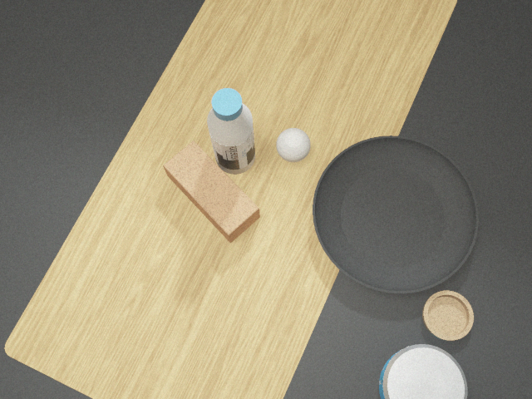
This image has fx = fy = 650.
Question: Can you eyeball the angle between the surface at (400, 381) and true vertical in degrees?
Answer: 90 deg

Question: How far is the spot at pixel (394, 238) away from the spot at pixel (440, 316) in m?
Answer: 0.098 m

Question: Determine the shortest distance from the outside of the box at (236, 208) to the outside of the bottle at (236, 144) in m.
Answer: 0.006 m

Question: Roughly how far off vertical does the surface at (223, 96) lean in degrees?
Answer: 90 deg

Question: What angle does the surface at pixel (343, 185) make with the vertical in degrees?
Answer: 70 deg

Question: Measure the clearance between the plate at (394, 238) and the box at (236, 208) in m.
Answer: 0.059 m

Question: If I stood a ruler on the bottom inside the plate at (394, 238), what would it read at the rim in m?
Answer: 0.019 m

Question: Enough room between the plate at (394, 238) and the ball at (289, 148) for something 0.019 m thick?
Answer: Yes

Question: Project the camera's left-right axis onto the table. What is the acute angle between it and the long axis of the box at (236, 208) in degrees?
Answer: 47 deg

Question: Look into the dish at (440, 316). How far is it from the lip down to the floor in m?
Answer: 0.008 m

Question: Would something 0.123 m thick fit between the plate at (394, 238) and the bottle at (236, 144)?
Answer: No

